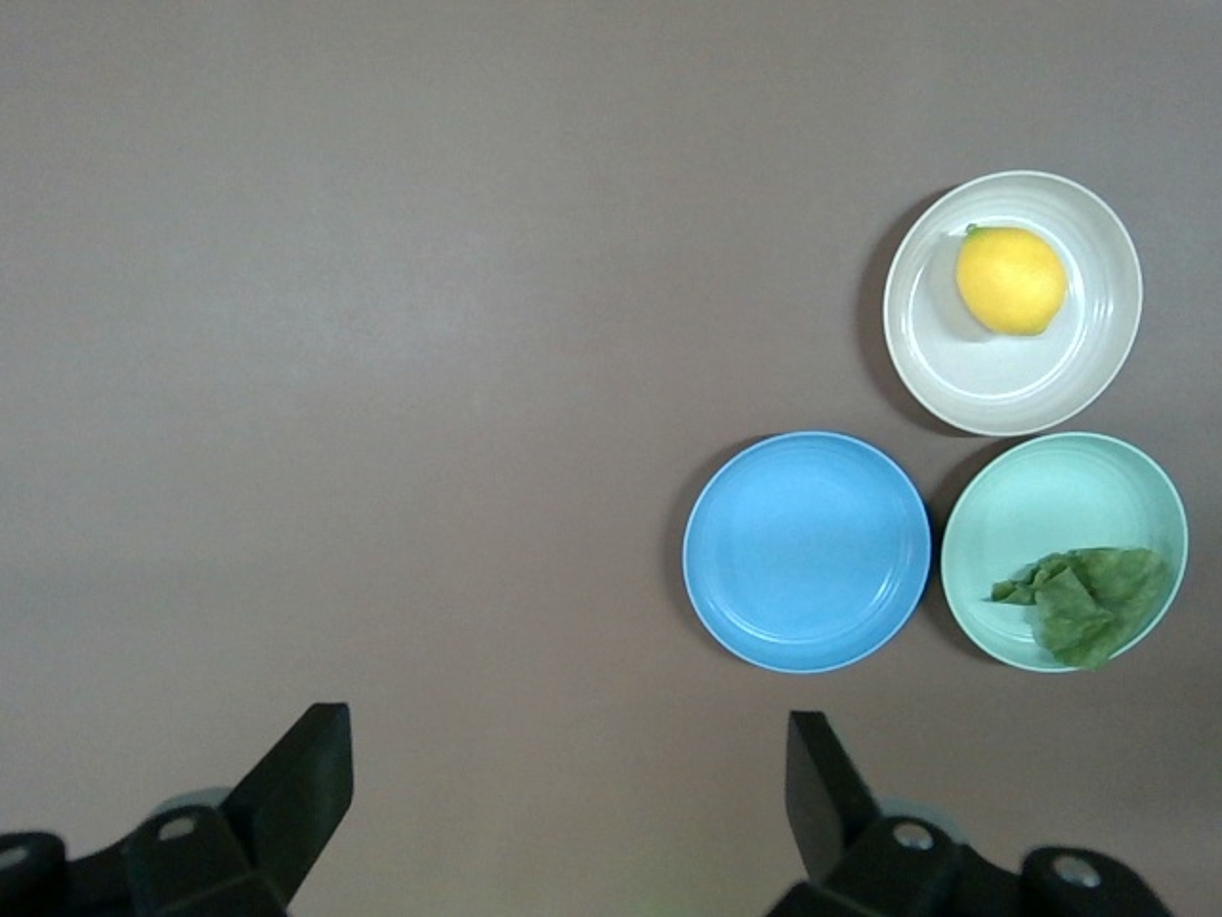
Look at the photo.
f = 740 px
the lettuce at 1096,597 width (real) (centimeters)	8.9
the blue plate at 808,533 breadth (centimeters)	19.7
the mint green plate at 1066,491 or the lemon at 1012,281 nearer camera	lemon
